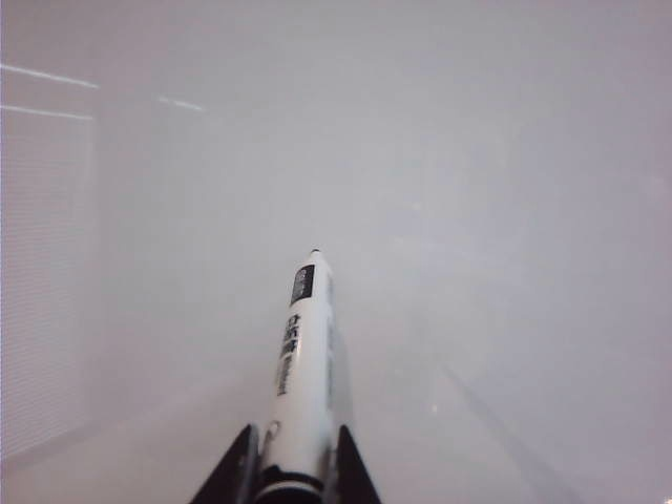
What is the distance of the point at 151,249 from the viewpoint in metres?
0.323

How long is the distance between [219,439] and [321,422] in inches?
9.00

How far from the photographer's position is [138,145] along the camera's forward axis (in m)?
0.324

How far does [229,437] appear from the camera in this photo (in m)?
0.302

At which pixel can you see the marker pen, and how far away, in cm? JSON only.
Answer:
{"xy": [301, 368], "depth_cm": 11.7}

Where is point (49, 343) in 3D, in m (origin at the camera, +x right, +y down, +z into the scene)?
(-0.236, 0.075, 0.388)

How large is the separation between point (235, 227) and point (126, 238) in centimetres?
9.7

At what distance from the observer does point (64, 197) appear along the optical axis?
364 mm

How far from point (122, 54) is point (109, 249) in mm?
135

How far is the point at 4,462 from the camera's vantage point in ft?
1.394

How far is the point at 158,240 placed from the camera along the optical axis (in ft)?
1.046

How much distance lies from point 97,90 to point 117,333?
0.173 metres

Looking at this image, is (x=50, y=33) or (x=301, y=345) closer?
(x=301, y=345)

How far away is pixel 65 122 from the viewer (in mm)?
357

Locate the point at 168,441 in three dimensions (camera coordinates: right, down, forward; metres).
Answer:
(-0.119, 0.131, 0.330)

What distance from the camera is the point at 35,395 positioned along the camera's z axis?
39.9 centimetres

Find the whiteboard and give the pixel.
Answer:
[473, 210]

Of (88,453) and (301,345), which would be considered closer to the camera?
(301,345)
